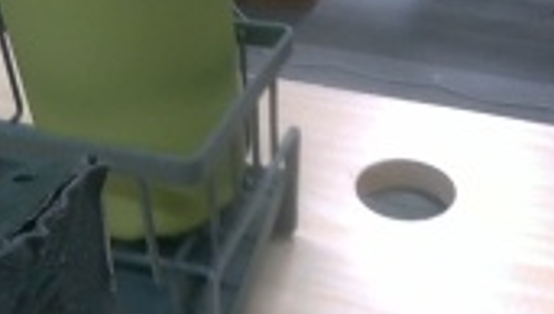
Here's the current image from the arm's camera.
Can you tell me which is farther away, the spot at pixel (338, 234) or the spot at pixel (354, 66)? the spot at pixel (354, 66)
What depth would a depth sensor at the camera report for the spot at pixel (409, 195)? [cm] 36.3cm
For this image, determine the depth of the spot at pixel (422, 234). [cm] 31.7cm
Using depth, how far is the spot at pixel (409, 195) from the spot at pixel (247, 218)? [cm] 14.8cm
